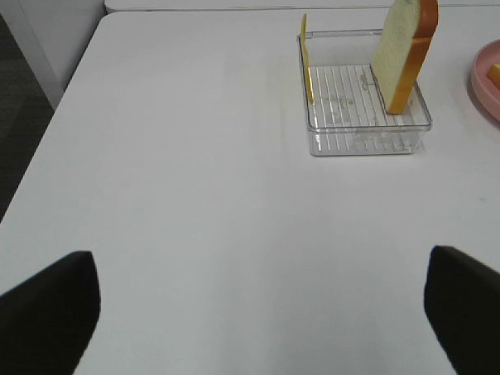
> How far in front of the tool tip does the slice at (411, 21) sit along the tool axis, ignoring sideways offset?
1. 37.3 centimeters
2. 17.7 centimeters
1
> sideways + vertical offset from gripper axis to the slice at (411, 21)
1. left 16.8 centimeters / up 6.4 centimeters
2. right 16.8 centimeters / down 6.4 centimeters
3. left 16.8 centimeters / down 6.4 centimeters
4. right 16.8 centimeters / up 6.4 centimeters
4
